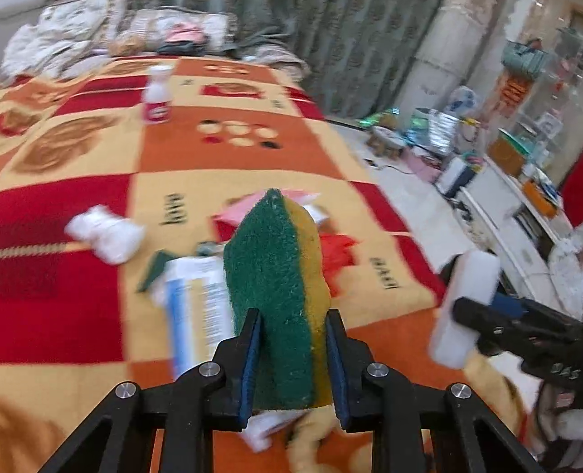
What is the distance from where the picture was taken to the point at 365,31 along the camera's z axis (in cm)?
171.0

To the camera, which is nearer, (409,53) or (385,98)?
(409,53)

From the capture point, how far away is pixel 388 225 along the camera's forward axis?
41.1 centimetres

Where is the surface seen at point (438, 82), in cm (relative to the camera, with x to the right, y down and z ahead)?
(122.1, -131.1, 184.7)

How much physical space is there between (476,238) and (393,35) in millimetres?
1732

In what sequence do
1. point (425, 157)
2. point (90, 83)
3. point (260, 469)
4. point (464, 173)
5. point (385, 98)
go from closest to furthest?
point (260, 469), point (90, 83), point (464, 173), point (425, 157), point (385, 98)

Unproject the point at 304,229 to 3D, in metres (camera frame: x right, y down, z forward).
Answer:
(0.005, -0.003, 0.118)

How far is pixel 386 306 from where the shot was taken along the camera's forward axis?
0.975 feet

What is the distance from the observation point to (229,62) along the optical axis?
888 millimetres

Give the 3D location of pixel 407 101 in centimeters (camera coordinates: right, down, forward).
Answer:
(98.9, -117.3, 206.3)

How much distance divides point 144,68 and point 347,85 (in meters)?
1.829

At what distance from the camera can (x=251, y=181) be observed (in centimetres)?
38.4

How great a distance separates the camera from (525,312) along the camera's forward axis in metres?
0.163

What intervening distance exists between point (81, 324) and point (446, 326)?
0.287 meters

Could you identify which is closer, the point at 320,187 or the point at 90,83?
the point at 320,187

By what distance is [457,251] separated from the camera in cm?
137.8

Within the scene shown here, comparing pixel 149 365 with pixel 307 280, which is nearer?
pixel 307 280

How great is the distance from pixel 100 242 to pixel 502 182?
194.0 centimetres

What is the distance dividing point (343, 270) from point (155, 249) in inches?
8.20

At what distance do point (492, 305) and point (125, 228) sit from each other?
328 mm

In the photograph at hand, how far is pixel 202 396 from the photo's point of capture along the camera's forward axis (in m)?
0.063

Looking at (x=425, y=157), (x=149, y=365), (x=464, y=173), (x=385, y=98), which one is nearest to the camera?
(x=149, y=365)

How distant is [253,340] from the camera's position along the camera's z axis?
3.73 inches
